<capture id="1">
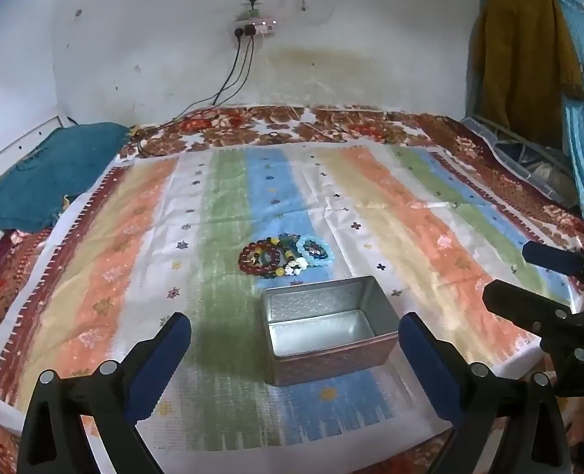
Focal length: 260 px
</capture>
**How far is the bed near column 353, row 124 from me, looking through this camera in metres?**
about 0.967 m

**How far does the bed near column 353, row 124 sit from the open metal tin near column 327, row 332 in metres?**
about 0.903 m

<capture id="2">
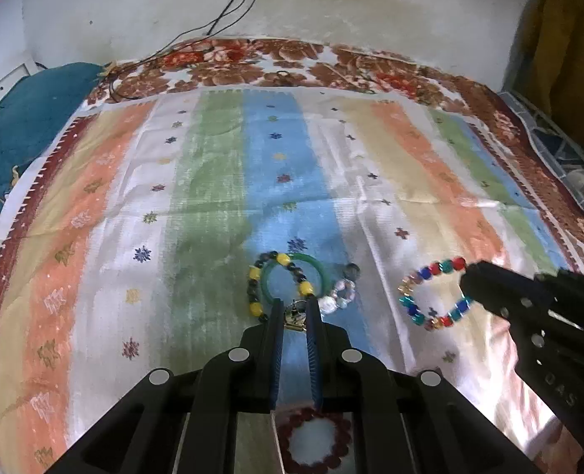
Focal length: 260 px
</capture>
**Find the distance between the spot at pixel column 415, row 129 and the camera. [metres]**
about 0.545 m

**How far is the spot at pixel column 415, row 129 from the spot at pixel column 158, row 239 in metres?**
about 0.604 m

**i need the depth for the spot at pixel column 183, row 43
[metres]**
about 0.624 m

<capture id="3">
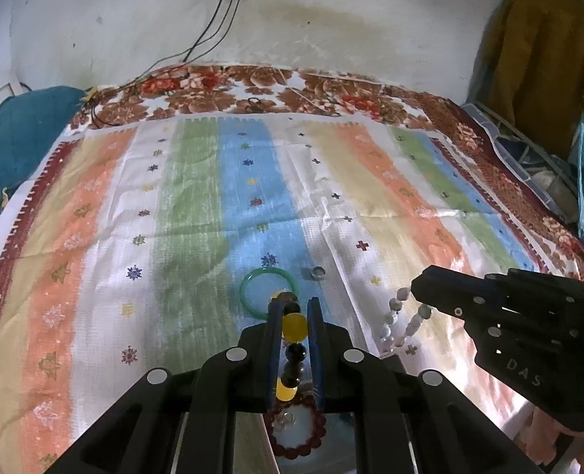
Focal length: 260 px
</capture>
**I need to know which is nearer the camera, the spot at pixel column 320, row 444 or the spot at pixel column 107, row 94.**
the spot at pixel column 320, row 444

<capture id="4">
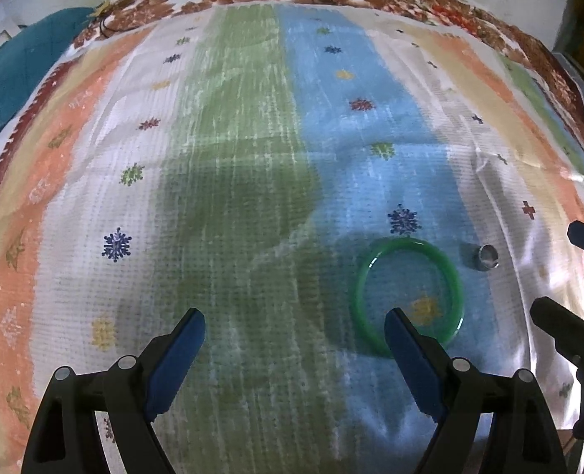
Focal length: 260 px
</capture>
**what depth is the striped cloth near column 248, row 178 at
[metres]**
about 0.165 m

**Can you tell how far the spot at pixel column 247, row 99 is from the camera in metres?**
about 0.198 m

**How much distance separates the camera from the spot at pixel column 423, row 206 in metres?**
about 0.161 m

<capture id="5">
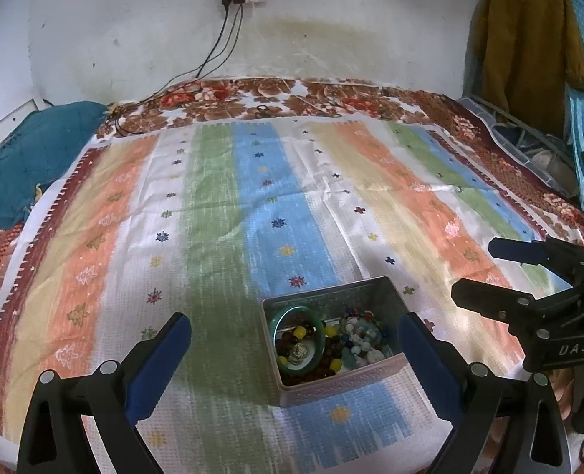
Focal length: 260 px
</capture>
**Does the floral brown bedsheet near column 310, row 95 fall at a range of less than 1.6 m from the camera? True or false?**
true

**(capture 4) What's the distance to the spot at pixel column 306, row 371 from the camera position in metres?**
about 0.117 m

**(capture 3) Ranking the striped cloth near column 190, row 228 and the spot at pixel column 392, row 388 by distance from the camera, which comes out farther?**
the striped cloth near column 190, row 228

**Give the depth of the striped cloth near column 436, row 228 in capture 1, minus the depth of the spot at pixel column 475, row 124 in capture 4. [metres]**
0.301 m

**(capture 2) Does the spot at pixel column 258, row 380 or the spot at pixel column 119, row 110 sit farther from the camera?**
the spot at pixel column 119, row 110

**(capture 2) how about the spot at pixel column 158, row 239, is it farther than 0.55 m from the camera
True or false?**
false

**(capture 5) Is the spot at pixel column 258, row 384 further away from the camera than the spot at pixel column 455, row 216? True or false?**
false

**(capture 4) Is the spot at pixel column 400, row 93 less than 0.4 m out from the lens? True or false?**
true

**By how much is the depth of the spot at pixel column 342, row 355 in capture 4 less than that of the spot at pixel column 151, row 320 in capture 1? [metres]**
0.183 m

